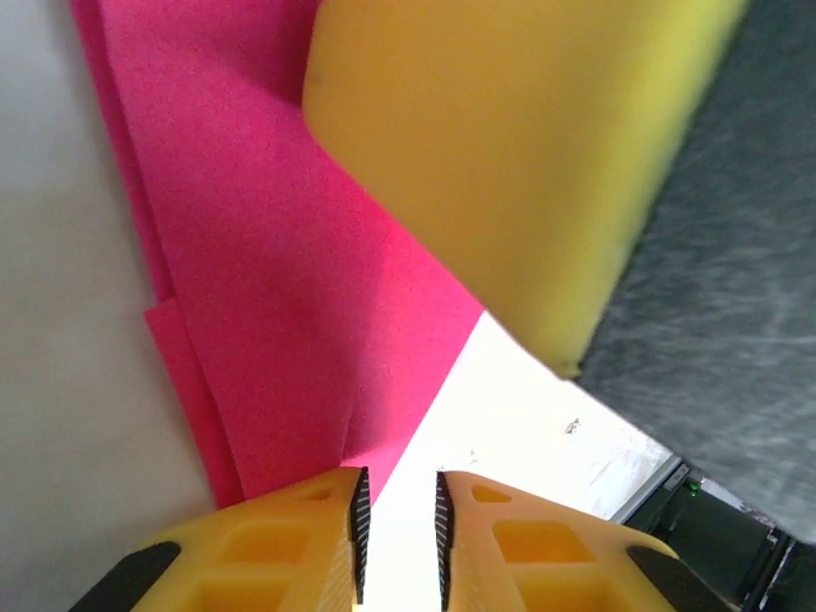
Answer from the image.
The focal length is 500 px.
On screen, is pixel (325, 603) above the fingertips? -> no
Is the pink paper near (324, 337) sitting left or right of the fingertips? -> left
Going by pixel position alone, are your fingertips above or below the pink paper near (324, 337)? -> below
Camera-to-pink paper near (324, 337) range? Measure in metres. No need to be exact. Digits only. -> 0.08
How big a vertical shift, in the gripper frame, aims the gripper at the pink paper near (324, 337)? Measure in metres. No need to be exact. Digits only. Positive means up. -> 0.03
